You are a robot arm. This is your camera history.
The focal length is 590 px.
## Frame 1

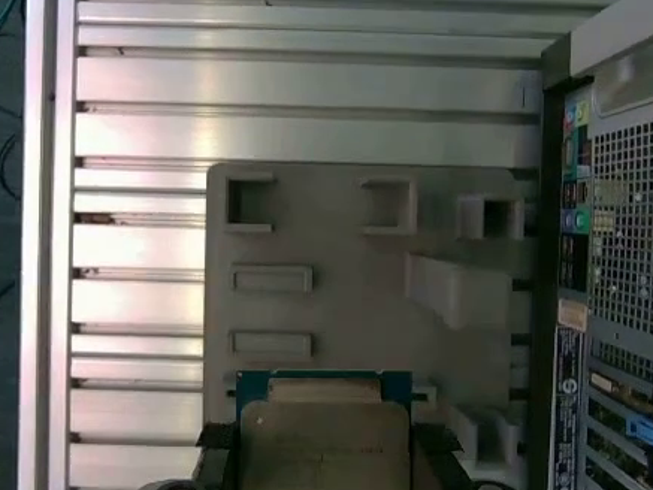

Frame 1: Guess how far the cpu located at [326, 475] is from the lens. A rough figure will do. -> The camera is 0.15 metres from the cpu located at [326, 475].
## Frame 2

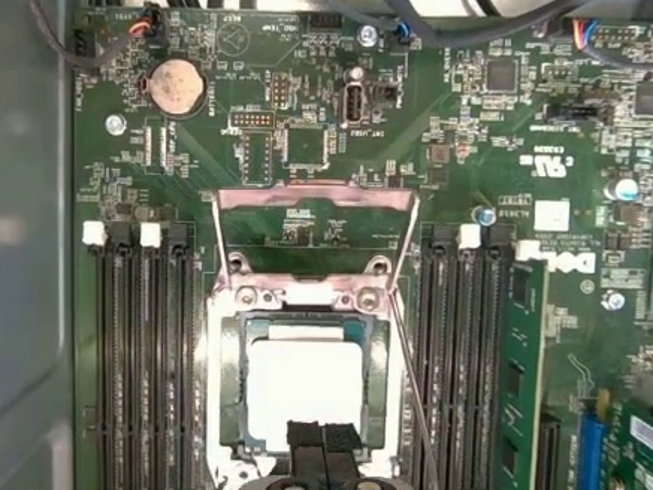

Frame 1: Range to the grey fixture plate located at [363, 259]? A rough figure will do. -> Depth: 0.42 metres.
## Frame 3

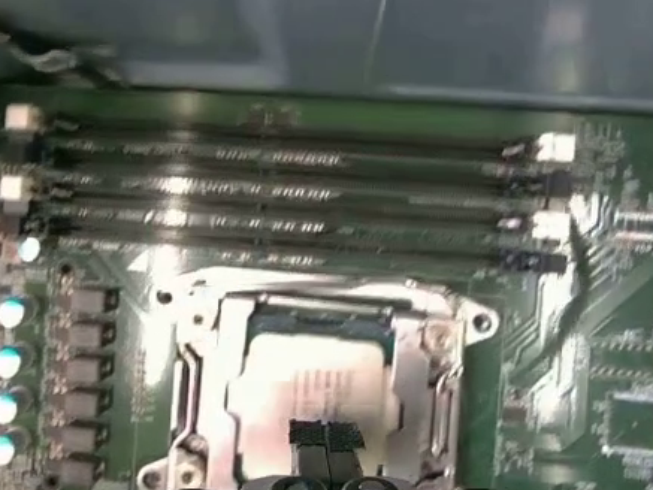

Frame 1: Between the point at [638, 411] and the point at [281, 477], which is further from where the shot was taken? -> The more distant is the point at [638, 411].
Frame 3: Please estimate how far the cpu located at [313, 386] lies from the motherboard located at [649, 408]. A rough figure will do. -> Looks like 0.10 metres.
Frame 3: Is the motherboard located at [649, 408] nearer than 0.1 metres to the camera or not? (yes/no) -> No.
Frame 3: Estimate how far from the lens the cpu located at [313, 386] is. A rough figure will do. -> I'd estimate 0.17 metres.
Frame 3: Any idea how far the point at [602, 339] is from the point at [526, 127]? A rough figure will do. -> 0.07 metres or so.
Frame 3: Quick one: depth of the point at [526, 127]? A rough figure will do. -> It's roughly 0.18 metres from the lens.
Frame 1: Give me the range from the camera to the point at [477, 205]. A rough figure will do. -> About 0.39 metres.
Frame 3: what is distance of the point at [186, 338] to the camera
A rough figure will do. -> Maybe 0.18 metres.
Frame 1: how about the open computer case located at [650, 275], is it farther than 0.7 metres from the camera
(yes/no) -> No.
